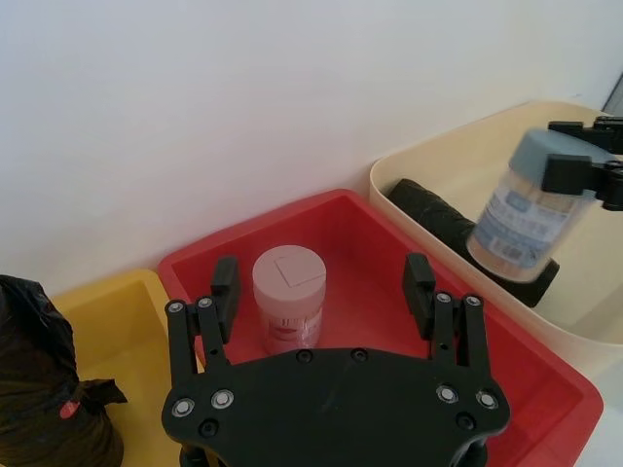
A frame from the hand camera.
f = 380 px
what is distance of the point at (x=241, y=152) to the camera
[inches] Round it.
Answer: Its depth is about 11 inches.
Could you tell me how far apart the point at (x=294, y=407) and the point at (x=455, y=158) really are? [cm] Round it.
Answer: Approximately 43 centimeters.
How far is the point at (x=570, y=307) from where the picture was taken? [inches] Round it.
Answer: Approximately 14 inches.
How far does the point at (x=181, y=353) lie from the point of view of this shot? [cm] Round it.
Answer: It's about 14 centimeters away.
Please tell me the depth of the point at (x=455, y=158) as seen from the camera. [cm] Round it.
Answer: 47 centimeters, roughly.
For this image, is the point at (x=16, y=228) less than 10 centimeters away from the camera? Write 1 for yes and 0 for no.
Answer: 0
